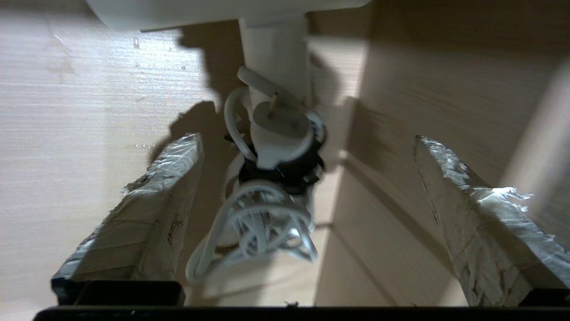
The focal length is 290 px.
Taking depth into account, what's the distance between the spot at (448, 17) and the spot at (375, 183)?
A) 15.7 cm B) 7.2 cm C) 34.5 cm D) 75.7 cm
A

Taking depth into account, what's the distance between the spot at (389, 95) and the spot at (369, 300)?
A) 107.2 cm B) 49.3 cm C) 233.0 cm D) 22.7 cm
D

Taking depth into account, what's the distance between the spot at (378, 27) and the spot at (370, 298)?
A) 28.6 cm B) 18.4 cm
A

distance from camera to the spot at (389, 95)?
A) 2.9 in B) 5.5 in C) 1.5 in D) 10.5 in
D

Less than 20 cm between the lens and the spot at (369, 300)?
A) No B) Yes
A

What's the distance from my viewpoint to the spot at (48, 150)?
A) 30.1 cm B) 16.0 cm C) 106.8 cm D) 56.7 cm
A

